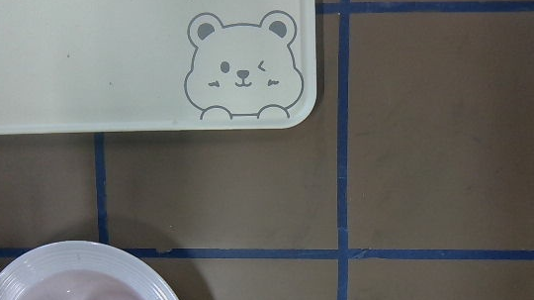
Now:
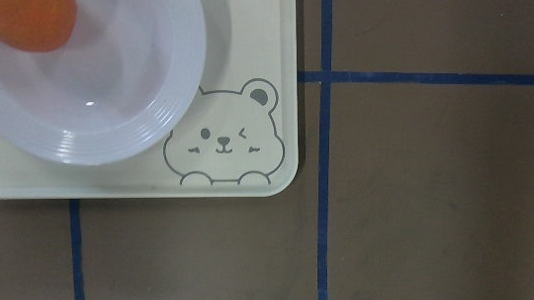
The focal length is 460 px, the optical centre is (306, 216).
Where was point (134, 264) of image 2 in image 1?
[155, 201]
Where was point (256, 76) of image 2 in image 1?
[275, 8]
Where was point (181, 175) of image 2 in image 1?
[201, 110]
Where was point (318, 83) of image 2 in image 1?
[337, 14]
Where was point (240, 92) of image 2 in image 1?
[260, 25]
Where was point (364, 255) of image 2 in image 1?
[385, 192]
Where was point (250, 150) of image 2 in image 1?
[269, 83]
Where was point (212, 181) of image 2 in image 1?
[231, 116]
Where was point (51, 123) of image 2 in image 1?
[77, 60]
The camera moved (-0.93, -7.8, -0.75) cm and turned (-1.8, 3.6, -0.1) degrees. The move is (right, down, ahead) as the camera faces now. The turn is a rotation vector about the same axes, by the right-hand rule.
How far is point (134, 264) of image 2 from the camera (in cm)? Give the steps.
Match in image 1: (155, 201)
Lens distortion: small
Without the rotation = (155, 201) rotated by (1.8, -3.6, 0.1) degrees = (122, 186)
Shift in y = 186 − 264 = -78 px
Pixels from centre = 186 − 216 = -30 px
Depth = (focal length × move down − pixels from centre × move ahead) ÷ shift = (460 × (-7.8) − (-30) × (-0.75)) ÷ (-78) = (-3588 − 22.5) ÷ (-78) = -3610.5 ÷ (-78) = 46.3 cm
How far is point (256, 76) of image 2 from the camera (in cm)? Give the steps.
Match in image 1: (275, 8)
Lens distortion: small
Without the rotation = (275, 8) rotated by (1.8, -3.6, 0.1) degrees = (246, -11)
Shift in y = -11 − 76 = -87 px
Pixels from centre = -11 − 216 = -227 px
Depth = (focal length × move down − pixels from centre × move ahead) ÷ shift = (460 × (-7.8) − (-227) × (-0.75)) ÷ (-87) = (-3588 − 170.25) ÷ (-87) = -3758.25 ÷ (-87) = 43.2 cm
